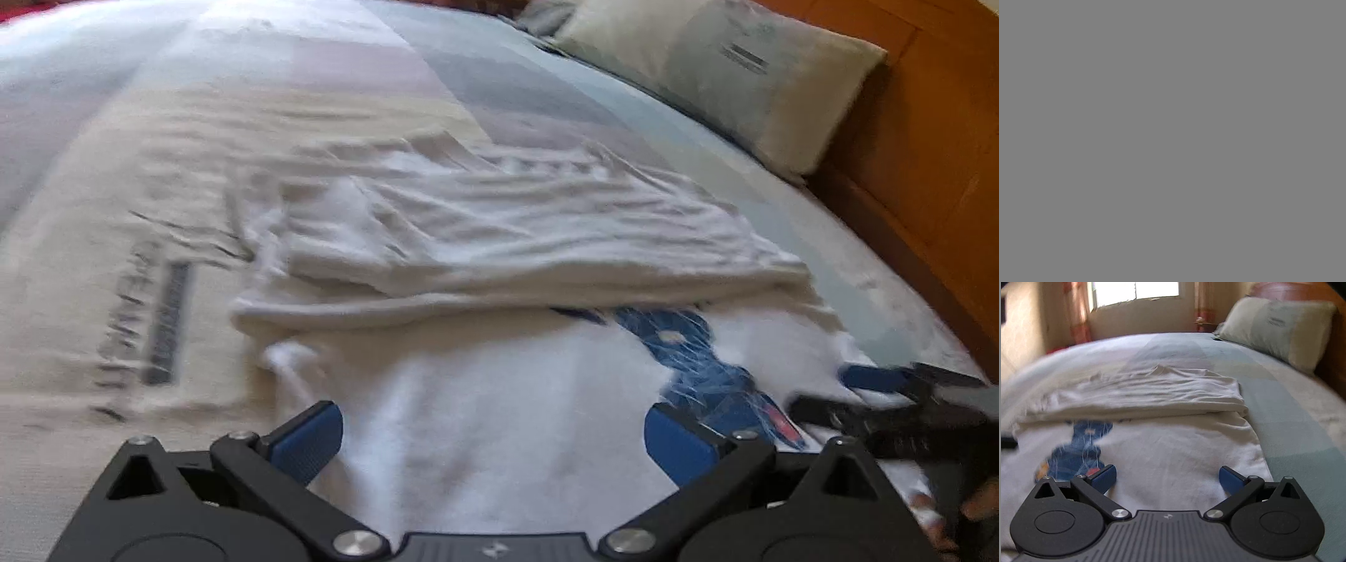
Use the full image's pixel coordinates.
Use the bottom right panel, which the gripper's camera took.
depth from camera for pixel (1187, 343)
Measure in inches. 27.0
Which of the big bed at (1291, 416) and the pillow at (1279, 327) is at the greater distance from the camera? pillow
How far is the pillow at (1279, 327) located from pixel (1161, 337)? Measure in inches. 29.3
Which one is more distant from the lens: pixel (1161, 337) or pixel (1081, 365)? pixel (1161, 337)
